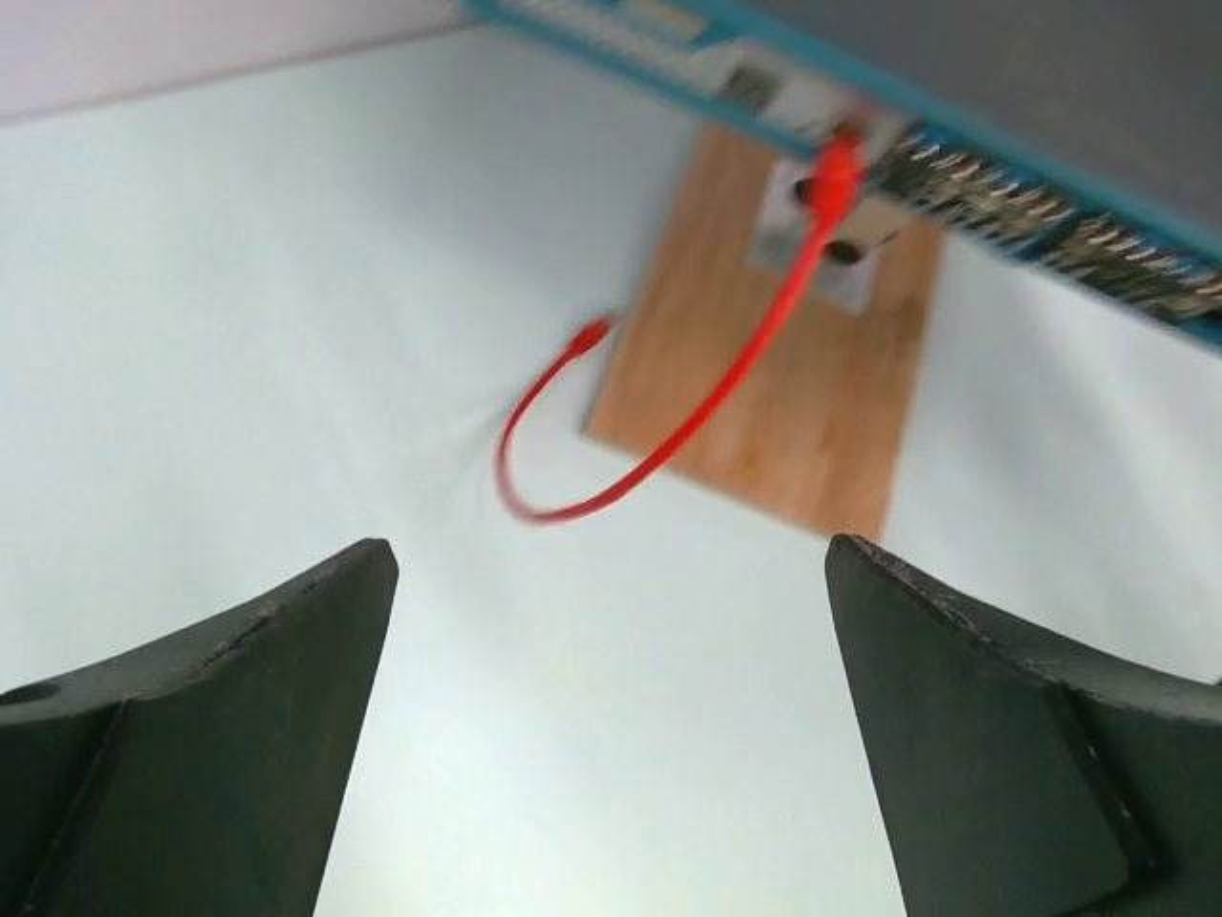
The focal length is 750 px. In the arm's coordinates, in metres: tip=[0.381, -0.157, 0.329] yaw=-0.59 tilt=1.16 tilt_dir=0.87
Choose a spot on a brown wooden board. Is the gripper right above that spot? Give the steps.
Brown wooden board: pixel (804, 444)
Going straight down, the gripper lands at: (490, 632)
Gap right in the picture: about 0.212 m
Gap up in the picture: about 0.129 m
Picture right, in the arm's axes = (cos(yaw), sin(yaw)) = (cos(-0.59), sin(-0.59)) = (0.831, -0.556)
Picture up, in the arm's axes = (-sin(yaw), cos(yaw)) = (0.556, 0.831)
Move = gap right * picture right + gap up * picture up = 0.212 * (0.831, -0.556) + 0.129 * (0.556, 0.831) = (0.248, -0.011) m
Goal = tip + move = (0.381, -0.157) + (0.248, -0.011) = (0.629, -0.168) m
Distance to move = sqrt(0.248^2 + (-0.011)^2) = 0.248 m
Lined up (within 0.02 m)? 0.248 >= 0.02, so no
